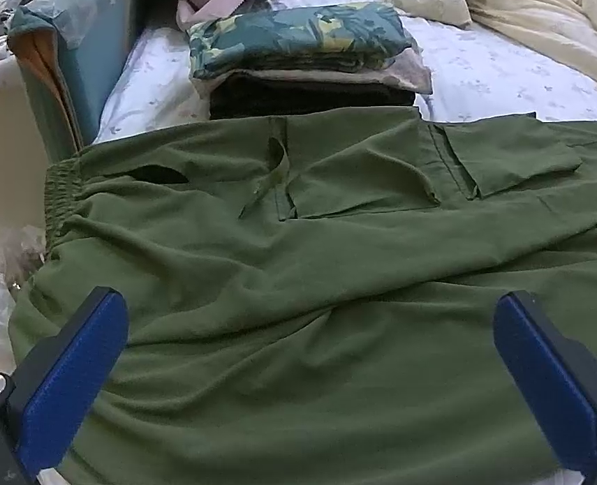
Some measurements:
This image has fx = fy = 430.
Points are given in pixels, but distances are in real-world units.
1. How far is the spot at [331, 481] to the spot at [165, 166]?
13.9 inches
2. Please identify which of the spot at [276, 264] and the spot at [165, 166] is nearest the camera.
the spot at [276, 264]
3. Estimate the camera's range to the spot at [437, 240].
15.2 inches
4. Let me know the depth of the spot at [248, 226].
16.7 inches
